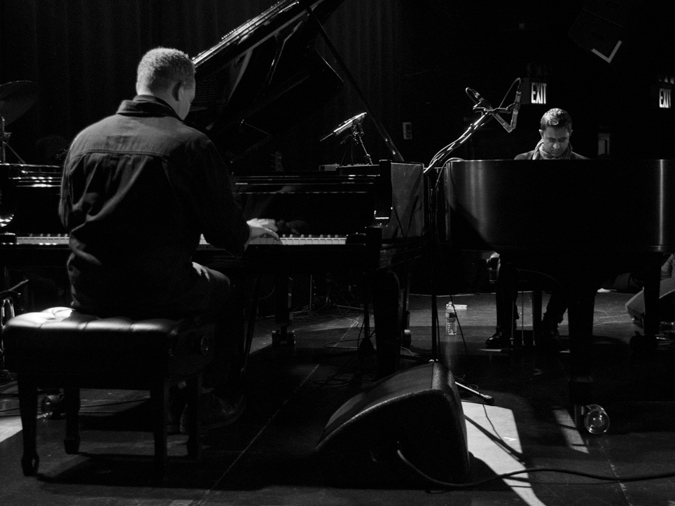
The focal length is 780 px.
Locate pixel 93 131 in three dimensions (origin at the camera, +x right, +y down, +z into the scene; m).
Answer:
(-0.88, -0.44, 2.91)

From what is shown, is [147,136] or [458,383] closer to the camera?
[147,136]

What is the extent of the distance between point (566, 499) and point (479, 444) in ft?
2.29

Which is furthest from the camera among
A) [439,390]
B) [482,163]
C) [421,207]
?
[421,207]

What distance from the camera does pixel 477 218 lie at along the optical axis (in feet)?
11.5

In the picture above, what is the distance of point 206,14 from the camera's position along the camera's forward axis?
305 inches

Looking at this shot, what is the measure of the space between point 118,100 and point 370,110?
359cm

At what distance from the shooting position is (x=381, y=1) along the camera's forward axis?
30.2 feet

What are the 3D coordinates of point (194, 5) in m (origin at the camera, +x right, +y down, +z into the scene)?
(-1.37, -2.38, 7.63)

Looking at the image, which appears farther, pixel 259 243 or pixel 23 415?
pixel 259 243

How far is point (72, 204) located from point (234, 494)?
3.96 feet

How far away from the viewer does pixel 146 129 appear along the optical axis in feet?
9.39

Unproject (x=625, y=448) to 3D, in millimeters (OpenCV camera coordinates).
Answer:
(1184, 804, 3126)

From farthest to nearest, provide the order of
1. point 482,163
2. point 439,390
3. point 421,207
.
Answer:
point 421,207
point 482,163
point 439,390

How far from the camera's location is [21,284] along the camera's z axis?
4.73 meters

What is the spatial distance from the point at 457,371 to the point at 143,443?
2089 mm

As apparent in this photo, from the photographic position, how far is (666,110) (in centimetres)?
1025

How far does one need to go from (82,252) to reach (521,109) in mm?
7646

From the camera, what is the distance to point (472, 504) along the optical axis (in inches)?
101

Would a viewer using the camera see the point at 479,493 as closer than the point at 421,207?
Yes

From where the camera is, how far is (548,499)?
258 centimetres

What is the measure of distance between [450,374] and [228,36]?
6.77 ft

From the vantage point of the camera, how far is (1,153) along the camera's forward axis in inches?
182
